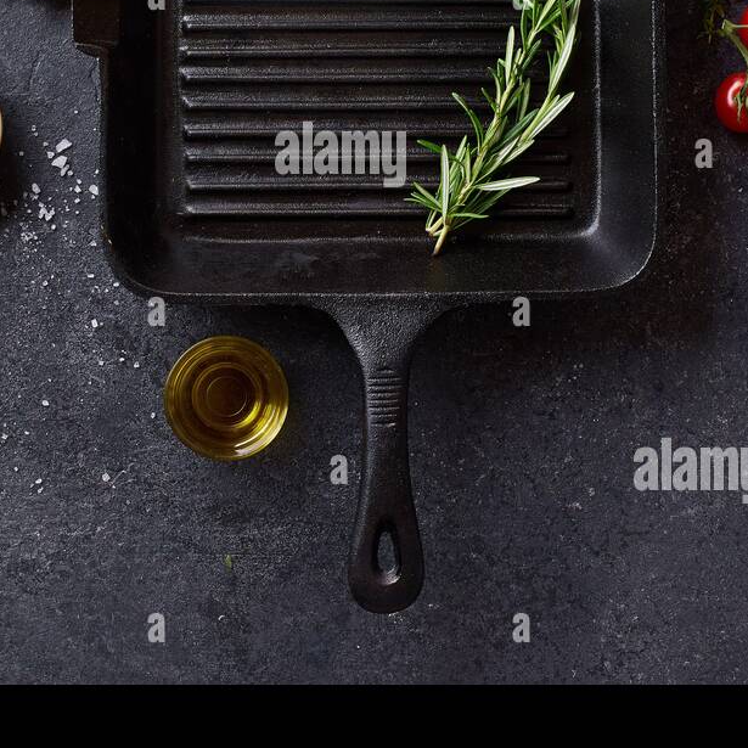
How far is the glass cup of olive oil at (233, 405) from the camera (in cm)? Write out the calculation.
Edges: (225, 335), (225, 462)
Real span ≈ 6.2 cm
Span in the image = 462 - 335 = 127 px
Focal length ≈ 1810 px
Depth = focal length * real span / span in the image = 1810 * 6.2 / 127 = 88.4 cm
